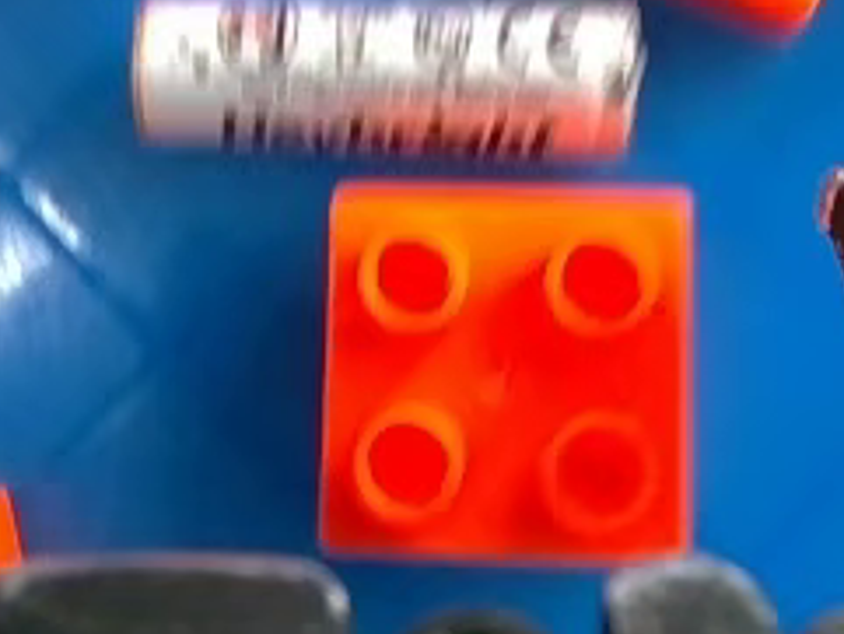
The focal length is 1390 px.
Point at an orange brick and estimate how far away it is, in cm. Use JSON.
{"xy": [513, 366], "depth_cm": 11.7}
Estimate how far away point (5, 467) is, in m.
0.133
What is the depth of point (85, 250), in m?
0.137
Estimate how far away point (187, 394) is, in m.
0.133
